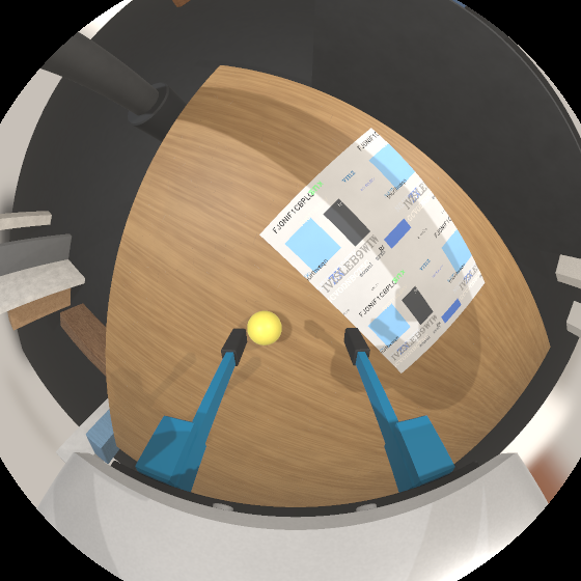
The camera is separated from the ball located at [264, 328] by 231 mm.
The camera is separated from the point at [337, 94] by 506 mm.
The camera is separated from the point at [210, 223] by 245 mm.
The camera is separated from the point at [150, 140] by 748 mm.
